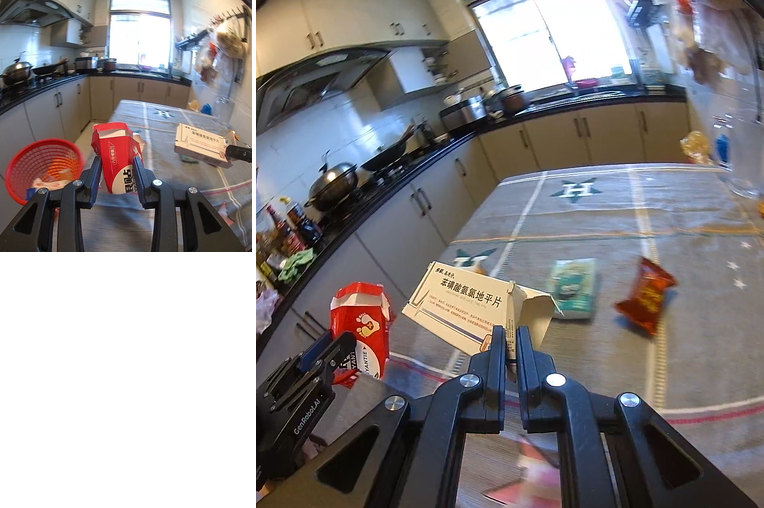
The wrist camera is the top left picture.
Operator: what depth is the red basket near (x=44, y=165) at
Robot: roughly 28.7 centimetres
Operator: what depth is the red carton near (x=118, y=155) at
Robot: roughly 12.0 centimetres
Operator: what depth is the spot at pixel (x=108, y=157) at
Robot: roughly 11.8 centimetres
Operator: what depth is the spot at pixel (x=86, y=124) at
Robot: roughly 168.7 centimetres
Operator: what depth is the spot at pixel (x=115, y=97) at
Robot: roughly 164.8 centimetres
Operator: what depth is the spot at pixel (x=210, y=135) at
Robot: roughly 17.0 centimetres
